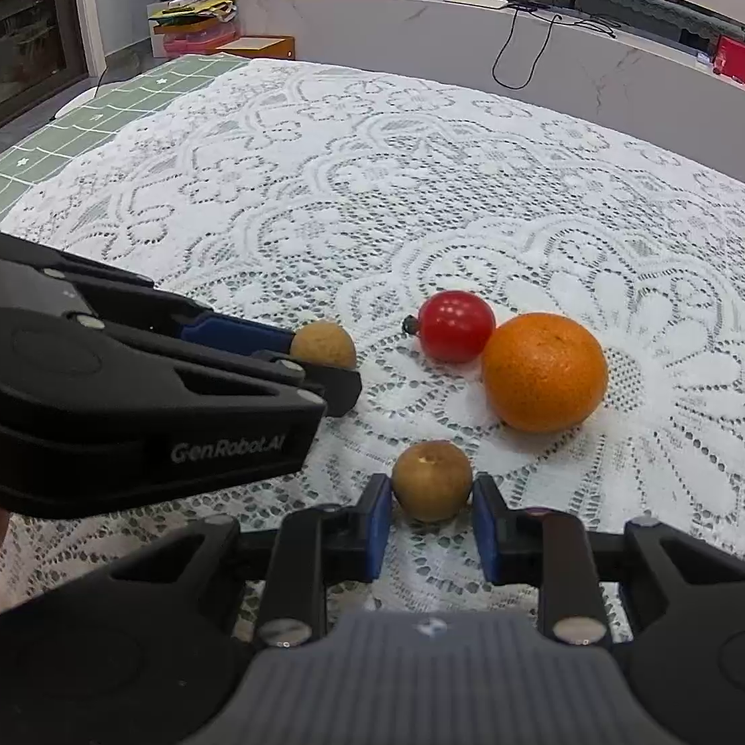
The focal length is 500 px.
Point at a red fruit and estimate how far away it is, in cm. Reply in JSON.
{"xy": [456, 325], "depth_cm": 19.9}
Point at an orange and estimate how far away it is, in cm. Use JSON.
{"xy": [543, 372], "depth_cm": 17.2}
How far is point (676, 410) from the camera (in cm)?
20.6
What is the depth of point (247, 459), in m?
0.098
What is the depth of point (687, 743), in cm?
3.3
